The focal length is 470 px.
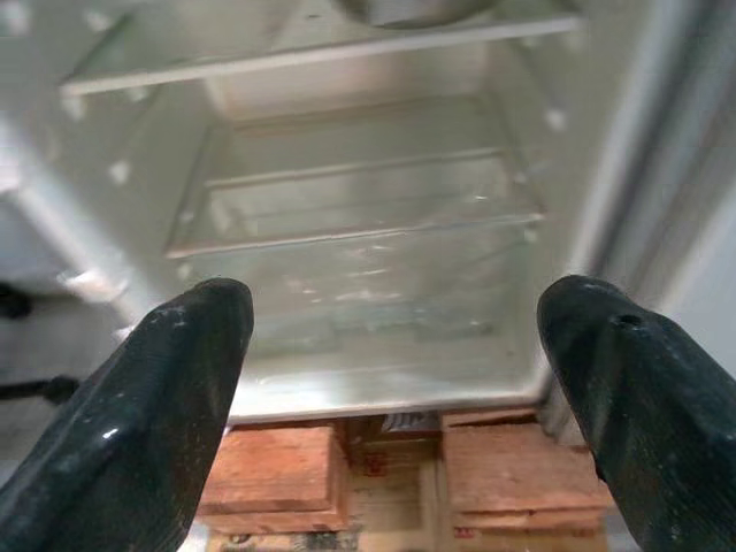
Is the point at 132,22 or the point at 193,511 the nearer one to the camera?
the point at 193,511

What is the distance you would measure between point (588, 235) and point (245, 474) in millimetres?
504

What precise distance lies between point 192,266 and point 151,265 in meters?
0.057

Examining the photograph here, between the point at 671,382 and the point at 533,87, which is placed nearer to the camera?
the point at 671,382

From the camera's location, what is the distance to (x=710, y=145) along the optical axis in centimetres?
24.7

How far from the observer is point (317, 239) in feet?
1.586

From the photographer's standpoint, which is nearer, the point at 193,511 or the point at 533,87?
the point at 193,511

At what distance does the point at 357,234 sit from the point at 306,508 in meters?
0.379

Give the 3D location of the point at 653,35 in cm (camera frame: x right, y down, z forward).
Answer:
(14.7, -12.6, 24.4)

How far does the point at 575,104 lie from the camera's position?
0.343 metres

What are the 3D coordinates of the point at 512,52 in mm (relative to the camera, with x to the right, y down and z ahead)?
(142, -228, 475)

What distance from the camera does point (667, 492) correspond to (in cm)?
6.3

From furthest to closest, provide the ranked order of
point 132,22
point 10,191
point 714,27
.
point 132,22 → point 10,191 → point 714,27

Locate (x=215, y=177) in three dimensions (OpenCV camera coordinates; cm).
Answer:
(-19.5, -12.3, 58.3)

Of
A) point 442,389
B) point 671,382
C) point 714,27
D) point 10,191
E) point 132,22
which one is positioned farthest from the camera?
point 442,389

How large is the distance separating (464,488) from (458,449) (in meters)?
0.047

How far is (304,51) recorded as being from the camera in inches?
12.86

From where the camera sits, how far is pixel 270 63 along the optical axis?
0.337 metres

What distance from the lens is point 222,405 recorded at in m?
0.084

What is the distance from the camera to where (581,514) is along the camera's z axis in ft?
2.014

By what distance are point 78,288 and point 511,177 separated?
42.0 cm

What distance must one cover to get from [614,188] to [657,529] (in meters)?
0.297

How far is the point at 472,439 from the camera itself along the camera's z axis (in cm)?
60.0
